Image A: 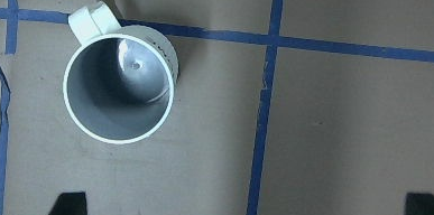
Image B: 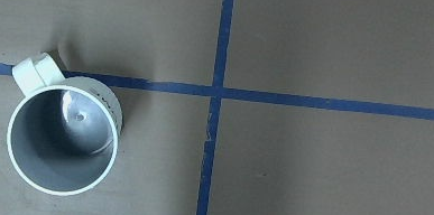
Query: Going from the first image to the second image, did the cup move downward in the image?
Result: yes
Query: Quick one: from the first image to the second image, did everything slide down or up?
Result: down
